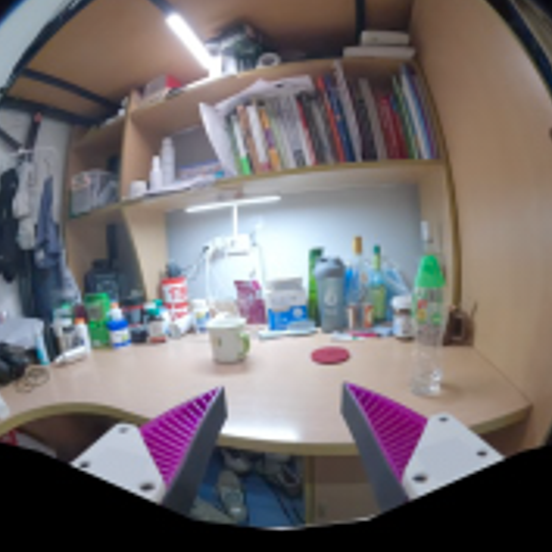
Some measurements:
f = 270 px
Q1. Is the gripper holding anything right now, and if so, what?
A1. no, it's empty

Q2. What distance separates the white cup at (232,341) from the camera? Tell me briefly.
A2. Looking through the camera, the white cup at (232,341) is about 24.1 inches away.

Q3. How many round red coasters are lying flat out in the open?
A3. one

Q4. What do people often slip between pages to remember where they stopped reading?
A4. a bookmark

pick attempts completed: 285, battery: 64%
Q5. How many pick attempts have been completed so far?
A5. 285 pick attempts

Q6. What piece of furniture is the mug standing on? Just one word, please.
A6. desk

